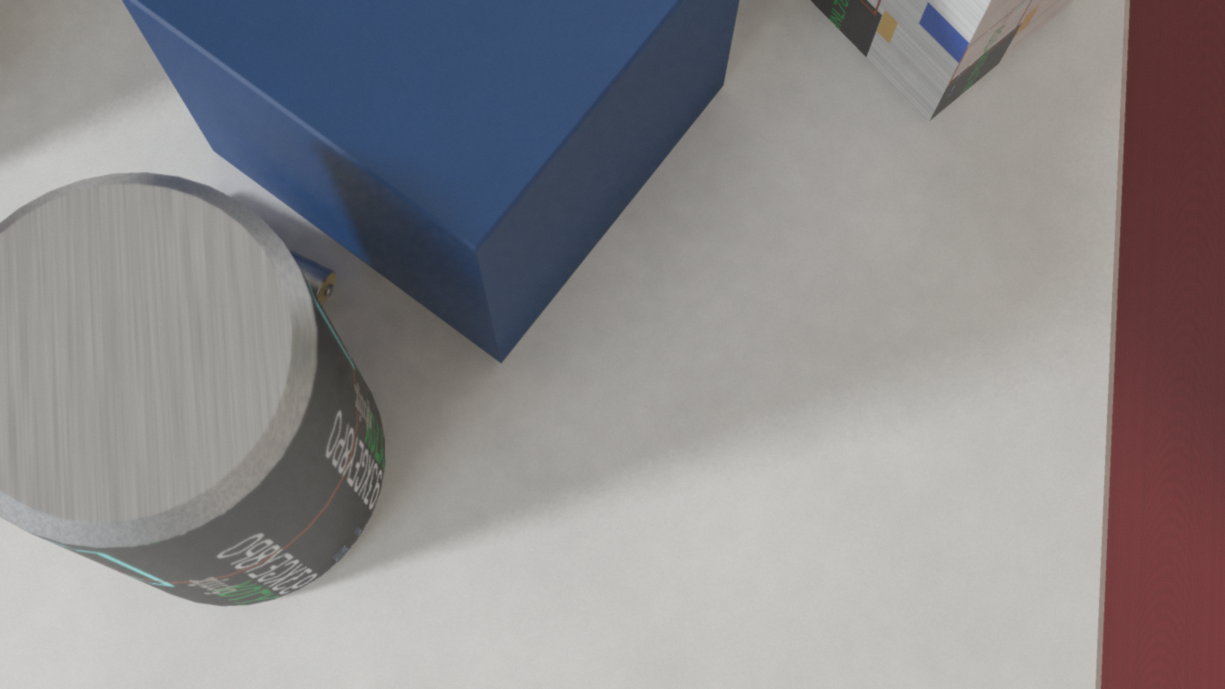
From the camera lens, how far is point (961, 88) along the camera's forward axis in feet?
1.381

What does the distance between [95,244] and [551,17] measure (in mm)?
106

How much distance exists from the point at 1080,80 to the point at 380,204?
0.205 meters

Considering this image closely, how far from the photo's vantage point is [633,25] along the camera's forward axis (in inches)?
13.15

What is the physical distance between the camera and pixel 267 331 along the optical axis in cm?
29.5

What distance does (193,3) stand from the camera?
1.097 feet

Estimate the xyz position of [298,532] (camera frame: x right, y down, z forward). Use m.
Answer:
(-0.068, 0.041, 0.340)

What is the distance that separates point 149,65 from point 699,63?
6.08 inches

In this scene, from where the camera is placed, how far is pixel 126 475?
287mm

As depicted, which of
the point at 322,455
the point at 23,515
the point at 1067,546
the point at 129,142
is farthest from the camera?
the point at 129,142

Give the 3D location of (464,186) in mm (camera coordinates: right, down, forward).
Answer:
(-31, -33, 324)

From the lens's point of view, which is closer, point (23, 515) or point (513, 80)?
point (23, 515)

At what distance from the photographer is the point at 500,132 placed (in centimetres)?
32.7

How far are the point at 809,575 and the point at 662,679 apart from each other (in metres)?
0.045

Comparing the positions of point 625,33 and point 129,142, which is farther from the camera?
point 129,142

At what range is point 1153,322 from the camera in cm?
93.9

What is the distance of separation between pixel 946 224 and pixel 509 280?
0.129 metres

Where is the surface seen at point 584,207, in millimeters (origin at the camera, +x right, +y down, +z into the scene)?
(-7, -33, 377)

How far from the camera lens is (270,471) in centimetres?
29.3

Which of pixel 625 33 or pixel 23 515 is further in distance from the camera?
pixel 625 33

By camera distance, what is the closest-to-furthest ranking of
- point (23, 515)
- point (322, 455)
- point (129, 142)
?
point (23, 515) → point (322, 455) → point (129, 142)

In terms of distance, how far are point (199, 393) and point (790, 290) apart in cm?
17.6

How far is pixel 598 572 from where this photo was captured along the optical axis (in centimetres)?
39.3
